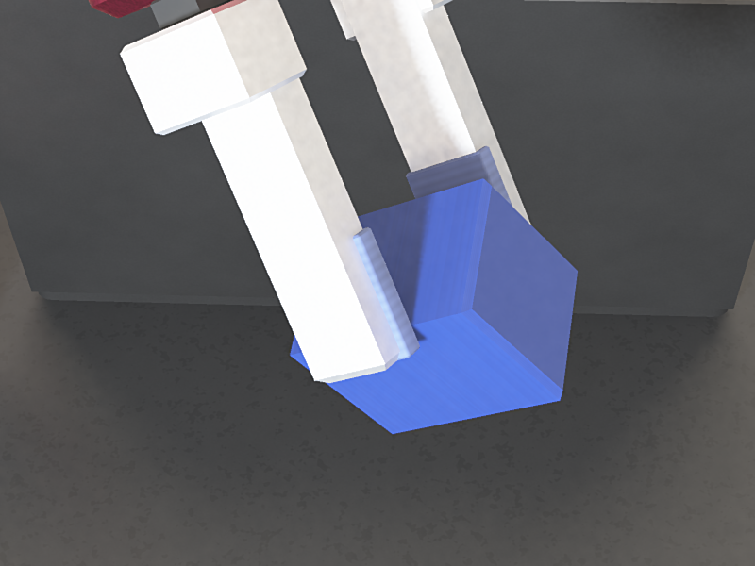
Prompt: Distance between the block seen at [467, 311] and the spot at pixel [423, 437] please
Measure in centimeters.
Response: 42.6

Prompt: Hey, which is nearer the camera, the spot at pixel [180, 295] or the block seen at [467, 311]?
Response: block seen at [467, 311]

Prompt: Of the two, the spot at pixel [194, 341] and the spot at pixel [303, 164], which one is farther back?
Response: spot at pixel [194, 341]

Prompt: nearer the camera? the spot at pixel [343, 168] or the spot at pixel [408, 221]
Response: spot at pixel [408, 221]

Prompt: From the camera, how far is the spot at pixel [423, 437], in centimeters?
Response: 75.8

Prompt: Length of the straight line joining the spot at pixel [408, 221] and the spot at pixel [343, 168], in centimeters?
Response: 36.4

